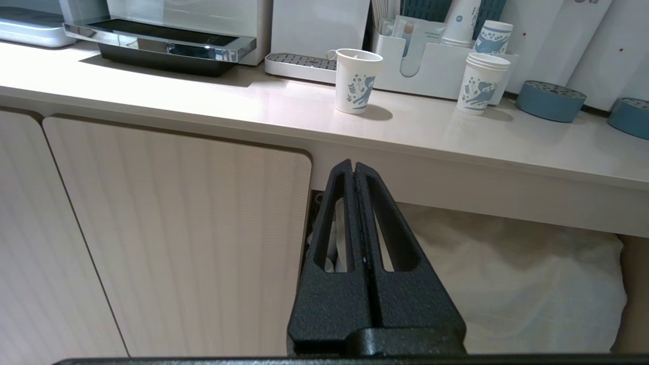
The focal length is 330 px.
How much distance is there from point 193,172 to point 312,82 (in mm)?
293

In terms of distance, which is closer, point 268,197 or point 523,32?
point 268,197

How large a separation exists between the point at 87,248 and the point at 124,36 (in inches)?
15.45

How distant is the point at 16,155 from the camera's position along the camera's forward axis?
51.5 cm

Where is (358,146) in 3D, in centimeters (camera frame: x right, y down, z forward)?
(4.7, -5.6, 48.1)

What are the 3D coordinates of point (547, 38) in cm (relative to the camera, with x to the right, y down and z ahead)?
(46.0, -30.3, 68.7)

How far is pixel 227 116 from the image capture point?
472 mm

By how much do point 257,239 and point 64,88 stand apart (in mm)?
364

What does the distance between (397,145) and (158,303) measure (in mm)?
600

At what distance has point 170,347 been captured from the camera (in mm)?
801

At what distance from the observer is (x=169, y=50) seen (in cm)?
55.5

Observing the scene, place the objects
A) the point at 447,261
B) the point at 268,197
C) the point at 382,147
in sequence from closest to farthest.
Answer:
the point at 382,147, the point at 268,197, the point at 447,261

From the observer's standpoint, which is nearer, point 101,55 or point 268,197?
point 268,197

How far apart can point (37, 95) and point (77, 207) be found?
19.5cm

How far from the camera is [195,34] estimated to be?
2.045ft

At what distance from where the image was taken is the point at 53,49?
24.47 inches

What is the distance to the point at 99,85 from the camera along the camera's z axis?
50.4 cm

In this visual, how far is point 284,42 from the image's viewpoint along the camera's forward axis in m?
0.697

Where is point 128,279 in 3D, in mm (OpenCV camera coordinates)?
(-401, 192, 666)

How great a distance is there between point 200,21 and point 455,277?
0.767 m

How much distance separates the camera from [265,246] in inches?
23.18

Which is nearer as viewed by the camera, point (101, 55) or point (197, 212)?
point (197, 212)

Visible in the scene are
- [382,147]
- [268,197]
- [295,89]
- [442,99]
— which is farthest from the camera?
[442,99]
